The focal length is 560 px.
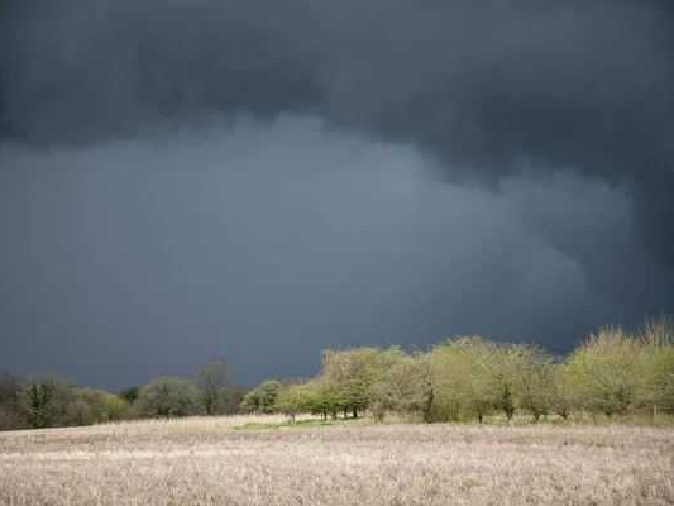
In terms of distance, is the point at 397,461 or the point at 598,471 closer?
the point at 598,471

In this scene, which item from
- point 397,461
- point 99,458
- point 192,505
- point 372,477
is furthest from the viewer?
point 99,458

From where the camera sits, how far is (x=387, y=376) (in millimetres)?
46624

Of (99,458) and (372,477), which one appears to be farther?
(99,458)

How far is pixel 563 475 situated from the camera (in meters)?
14.7

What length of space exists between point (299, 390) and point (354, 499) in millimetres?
47060

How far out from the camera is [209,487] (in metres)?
13.8

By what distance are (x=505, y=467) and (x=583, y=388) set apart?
90.4 feet

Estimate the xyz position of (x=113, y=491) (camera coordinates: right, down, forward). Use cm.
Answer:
(-540, 576, 1345)

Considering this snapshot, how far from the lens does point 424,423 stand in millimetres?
43425

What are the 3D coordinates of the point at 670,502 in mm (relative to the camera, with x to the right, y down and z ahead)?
(6737, 5051, 11503)

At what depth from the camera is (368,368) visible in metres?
53.2

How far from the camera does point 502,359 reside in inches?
1715

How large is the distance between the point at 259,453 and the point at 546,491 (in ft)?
45.3

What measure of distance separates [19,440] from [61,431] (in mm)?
9625

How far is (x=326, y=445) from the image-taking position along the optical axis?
26.4 metres

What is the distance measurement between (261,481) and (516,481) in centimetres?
646

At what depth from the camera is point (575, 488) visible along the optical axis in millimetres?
12865

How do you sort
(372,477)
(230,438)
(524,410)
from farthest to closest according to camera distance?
(524,410)
(230,438)
(372,477)

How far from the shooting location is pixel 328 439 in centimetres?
3055

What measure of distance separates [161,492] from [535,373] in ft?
114

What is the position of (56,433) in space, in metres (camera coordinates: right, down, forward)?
(-22.58, 14.53, 44.76)

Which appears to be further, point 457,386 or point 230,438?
point 457,386
